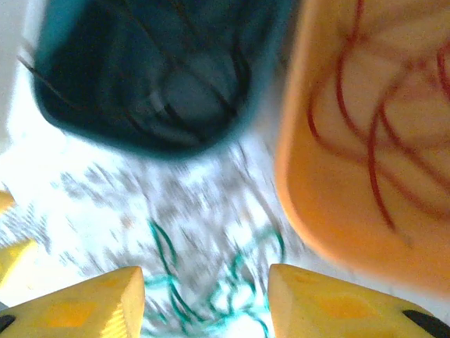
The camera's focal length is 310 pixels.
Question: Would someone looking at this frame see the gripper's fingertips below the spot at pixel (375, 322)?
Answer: No

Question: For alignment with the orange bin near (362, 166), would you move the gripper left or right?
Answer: Right

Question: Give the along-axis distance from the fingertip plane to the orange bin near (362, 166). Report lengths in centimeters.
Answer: 10.5 centimeters

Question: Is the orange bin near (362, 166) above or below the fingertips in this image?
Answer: Above

